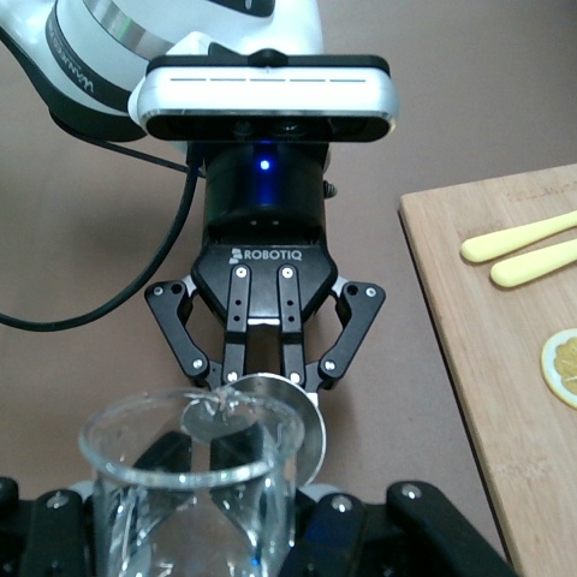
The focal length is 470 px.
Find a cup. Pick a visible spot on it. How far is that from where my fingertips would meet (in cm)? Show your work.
Where the fingertips would meet: at (214, 459), depth: about 16.4 cm
Cup: at (200, 525), depth: about 10.8 cm
Ahead = object depth - fingertip depth = 10.8 - 16.4 = -5.6 cm
Right of the fingertips: about 0.0 cm
Down from the fingertips: about -0.5 cm
Total distance = sqrt(ahead^2 + right^2 + down^2) = sqrt((-5.6)^2 + 0.0^2 + (-0.5)^2) = 5.6 cm
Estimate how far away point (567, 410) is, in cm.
29.4
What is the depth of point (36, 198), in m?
0.537
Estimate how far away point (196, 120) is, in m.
0.194
